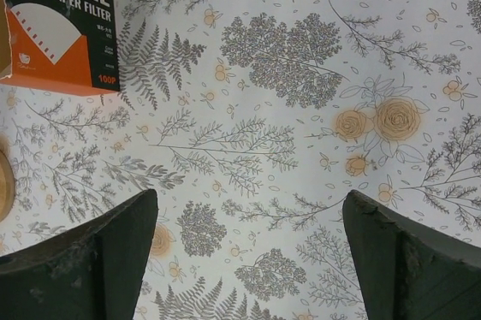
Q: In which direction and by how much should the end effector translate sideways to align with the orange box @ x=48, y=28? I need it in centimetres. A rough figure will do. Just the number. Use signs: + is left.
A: +18
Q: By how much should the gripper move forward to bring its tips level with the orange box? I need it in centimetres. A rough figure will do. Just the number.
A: 20
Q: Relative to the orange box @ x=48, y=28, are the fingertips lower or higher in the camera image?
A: lower
